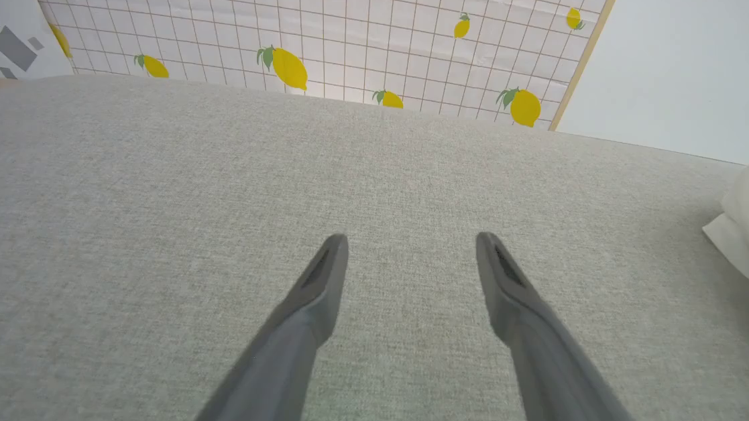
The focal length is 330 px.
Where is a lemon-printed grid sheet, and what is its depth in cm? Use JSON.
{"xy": [456, 53], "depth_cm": 75.2}
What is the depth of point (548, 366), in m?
0.06
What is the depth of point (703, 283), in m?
0.19
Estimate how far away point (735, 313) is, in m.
0.18
